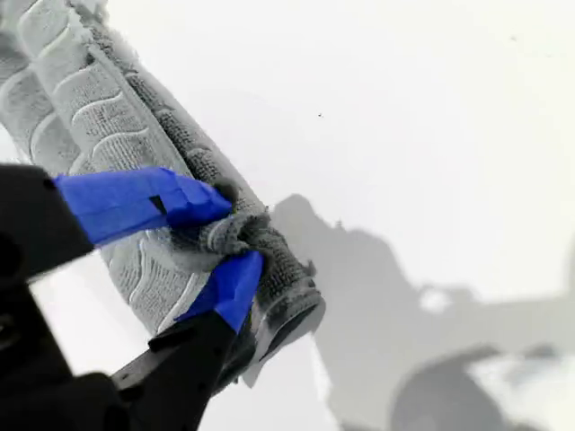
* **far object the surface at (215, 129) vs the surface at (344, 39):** the surface at (215, 129)
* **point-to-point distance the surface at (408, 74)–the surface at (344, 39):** 2.6cm
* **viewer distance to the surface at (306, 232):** 16.2cm
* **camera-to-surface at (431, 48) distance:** 12.6cm
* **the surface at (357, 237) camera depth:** 15.1cm
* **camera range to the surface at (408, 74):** 13.1cm
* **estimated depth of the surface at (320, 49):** 14.5cm
